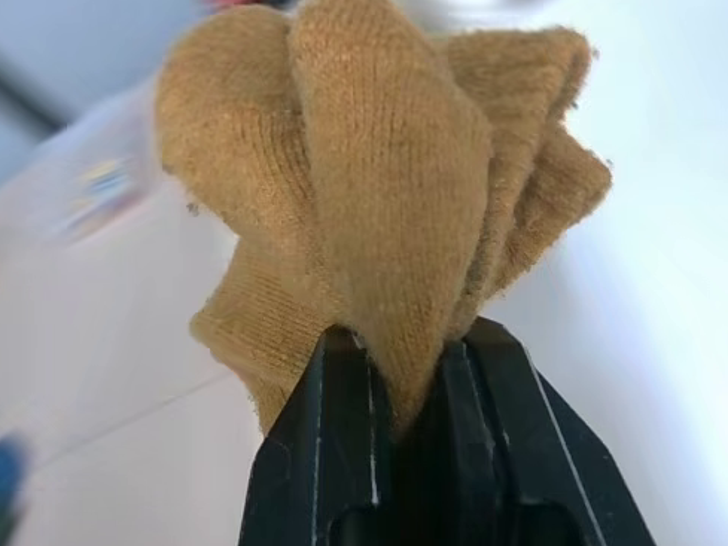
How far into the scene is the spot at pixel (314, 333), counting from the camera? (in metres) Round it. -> ~0.10m.
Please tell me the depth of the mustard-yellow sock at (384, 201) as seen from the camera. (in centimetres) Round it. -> ~7cm.
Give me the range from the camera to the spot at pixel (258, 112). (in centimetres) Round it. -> ~9cm.
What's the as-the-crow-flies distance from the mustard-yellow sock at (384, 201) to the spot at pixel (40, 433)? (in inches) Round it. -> ~16in.
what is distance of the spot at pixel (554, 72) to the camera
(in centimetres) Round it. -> ~9cm.
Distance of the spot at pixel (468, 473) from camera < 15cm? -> Yep.
